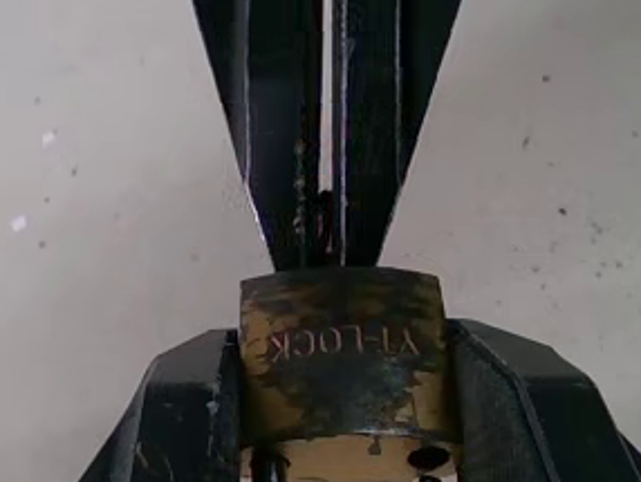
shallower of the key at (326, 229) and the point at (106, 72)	The key at (326, 229)
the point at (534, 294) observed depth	18 cm
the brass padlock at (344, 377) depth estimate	9 cm
